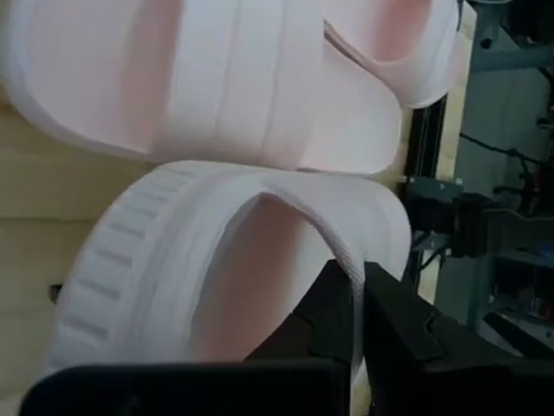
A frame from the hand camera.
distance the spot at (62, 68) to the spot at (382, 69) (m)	0.208
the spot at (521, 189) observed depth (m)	3.592
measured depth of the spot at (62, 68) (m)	0.184
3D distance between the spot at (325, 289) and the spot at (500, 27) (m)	3.310
